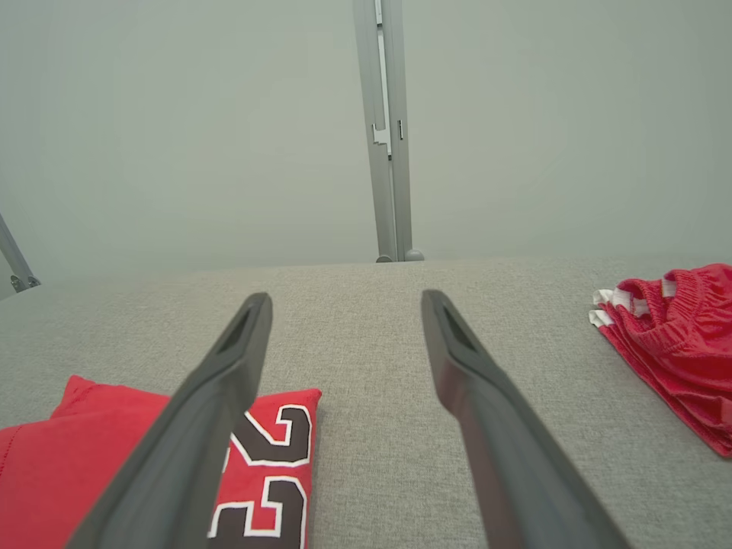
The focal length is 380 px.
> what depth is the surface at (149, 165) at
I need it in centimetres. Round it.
The depth is 78 centimeters.
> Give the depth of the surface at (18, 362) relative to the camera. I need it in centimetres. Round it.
I'd estimate 36 centimeters.
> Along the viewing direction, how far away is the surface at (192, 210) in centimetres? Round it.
I'd estimate 82 centimeters.
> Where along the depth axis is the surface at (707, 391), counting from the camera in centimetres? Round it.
Depth: 24 centimeters.
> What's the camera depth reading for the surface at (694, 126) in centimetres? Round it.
It's 65 centimeters away.
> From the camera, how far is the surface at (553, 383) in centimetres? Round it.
Maybe 28 centimeters.
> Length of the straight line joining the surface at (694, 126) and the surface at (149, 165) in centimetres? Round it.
Around 103 centimeters, point to point.
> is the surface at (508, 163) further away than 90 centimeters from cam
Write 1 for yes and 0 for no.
0
